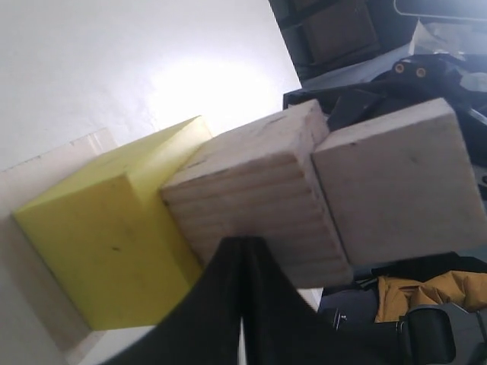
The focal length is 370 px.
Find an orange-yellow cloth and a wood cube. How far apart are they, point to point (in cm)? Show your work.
Orange-yellow cloth: pixel (460, 288), depth ≈ 136.3 cm
Wood cube: pixel (249, 184), depth ≈ 10.7 cm
Gap across the image ≈ 89.9 cm
Depth gap = 136.3 - 10.7 = 125.6 cm
Total distance = √(gap across the image² + depth gap²) = √(89.9² + 125.6²) = 154.5 cm
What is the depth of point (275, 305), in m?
0.078
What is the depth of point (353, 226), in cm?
11.3
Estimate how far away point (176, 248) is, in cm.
12.7
